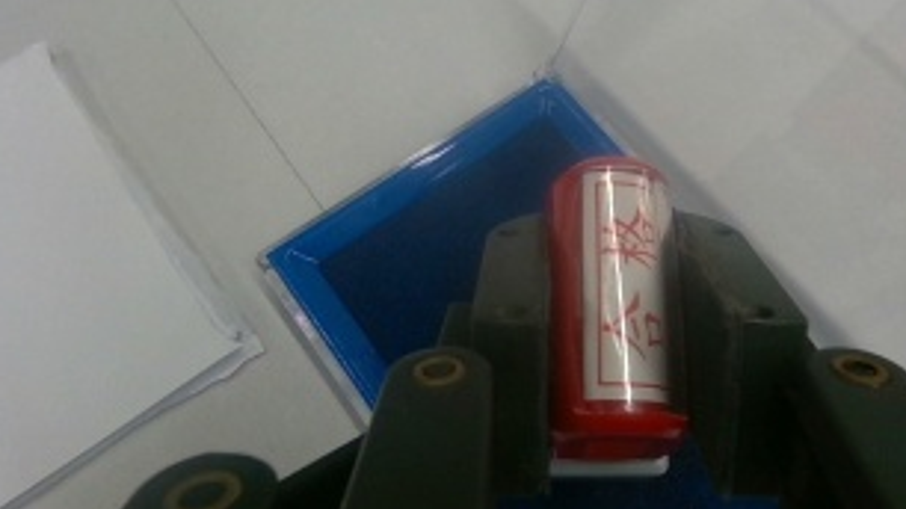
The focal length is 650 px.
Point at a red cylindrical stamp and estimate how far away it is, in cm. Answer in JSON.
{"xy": [611, 244], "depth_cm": 9.3}
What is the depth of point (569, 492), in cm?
13.0
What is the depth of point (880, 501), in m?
0.052
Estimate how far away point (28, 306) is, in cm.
14.8
